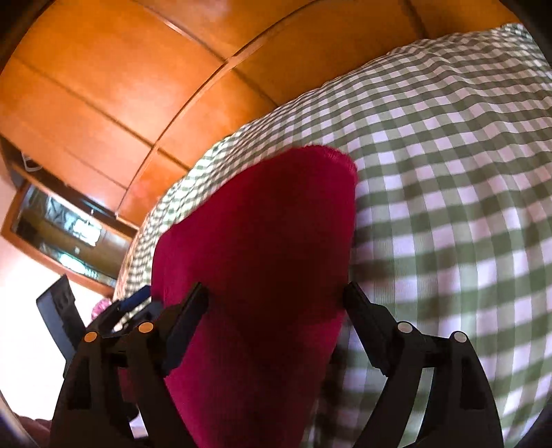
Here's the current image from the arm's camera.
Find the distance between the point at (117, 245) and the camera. approx. 2.650 m
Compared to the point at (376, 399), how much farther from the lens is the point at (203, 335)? approx. 0.041 m
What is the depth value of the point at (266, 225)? approx. 0.134 m
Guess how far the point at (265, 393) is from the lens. approx. 0.097 m
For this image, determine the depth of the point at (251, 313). approx. 0.118 m
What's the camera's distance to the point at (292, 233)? approx. 0.127 m
